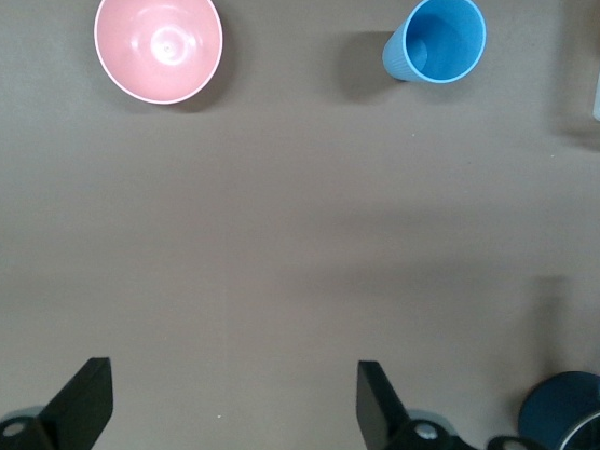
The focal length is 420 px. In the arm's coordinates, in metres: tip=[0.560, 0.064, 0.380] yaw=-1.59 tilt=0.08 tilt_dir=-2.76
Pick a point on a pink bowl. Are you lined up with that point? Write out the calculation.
Pink bowl: pixel (159, 29)
Spot straight below the gripper: (245, 210)
Error right in the image ~ -0.094 m
Error up in the image ~ 0.211 m
Image right, in the arm's axes = (cos(yaw), sin(yaw)) = (cos(-1.59), sin(-1.59)) = (-0.019, -1.000)
Image up, in the arm's axes = (-sin(yaw), cos(yaw)) = (1.000, -0.019)
Move = error right * image right + error up * image up = -0.094 * (-0.019, -1.000) + 0.211 * (1.000, -0.019) = (0.213, 0.090) m
Target = tip + move = (0.560, 0.064) + (0.213, 0.090) = (0.773, 0.154) m
Length of the move = sqrt(0.213**2 + 0.090**2) = 0.231 m
Lined up (within 0.02 m)? 0.231 >= 0.02, so no
